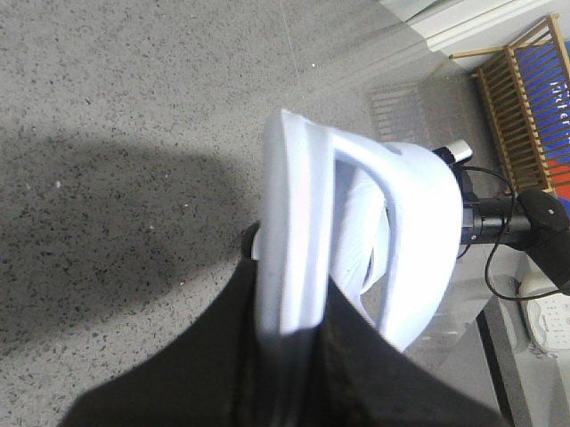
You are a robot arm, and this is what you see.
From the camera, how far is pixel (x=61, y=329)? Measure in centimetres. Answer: 23.3cm
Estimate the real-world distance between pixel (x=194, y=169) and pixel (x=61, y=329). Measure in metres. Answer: 0.149m
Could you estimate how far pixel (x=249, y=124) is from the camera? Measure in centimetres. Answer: 41.5cm
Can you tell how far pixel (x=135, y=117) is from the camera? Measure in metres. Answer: 0.308m
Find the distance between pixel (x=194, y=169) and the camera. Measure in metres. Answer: 0.341m
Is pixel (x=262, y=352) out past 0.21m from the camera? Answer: No
